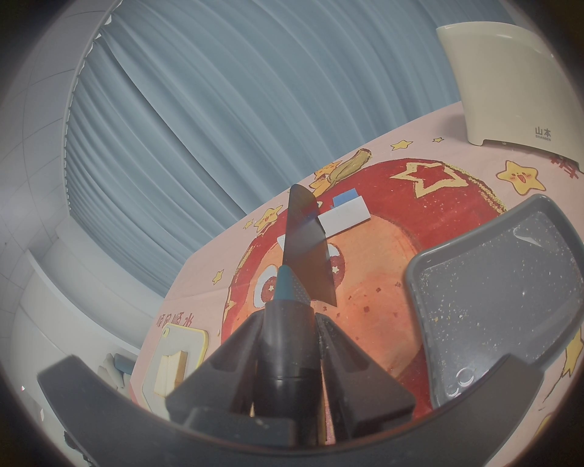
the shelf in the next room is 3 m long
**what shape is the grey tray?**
it's a rectangle with rounded corners.

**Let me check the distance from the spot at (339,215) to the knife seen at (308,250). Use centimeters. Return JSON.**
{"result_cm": 6.7}

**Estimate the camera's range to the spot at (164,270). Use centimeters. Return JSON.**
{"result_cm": 178.7}

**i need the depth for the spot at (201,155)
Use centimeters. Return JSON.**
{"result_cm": 79.3}

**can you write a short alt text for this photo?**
a fisheye view of a black robot gripper over a table with a pink cartoon tablecloth, with a grey tray and a cream appliance on the right.

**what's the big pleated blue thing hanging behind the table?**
it's a curtain.

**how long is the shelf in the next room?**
3 m

